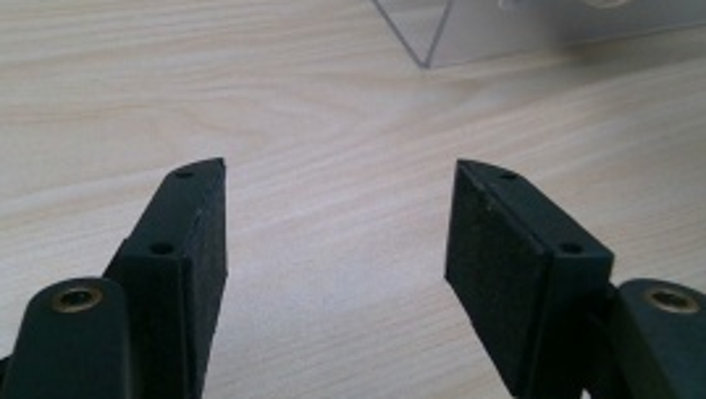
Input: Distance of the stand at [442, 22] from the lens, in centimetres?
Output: 21.5
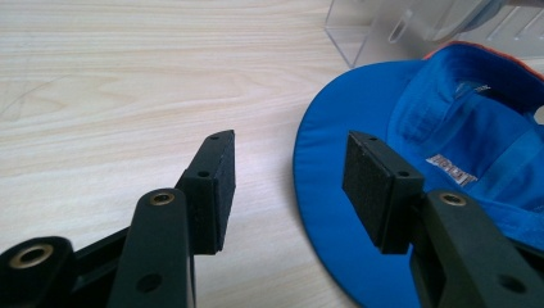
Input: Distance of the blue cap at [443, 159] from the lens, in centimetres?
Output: 20.1
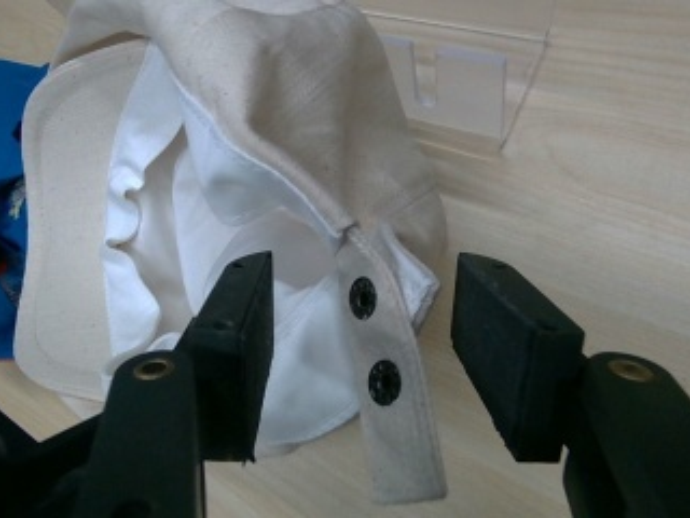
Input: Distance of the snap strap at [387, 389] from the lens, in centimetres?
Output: 10.6
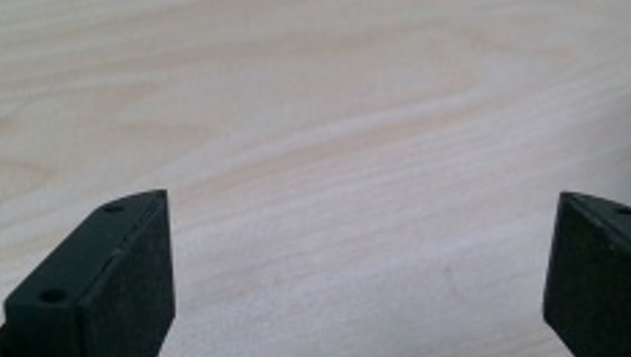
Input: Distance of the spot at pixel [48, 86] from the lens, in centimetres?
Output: 17.1
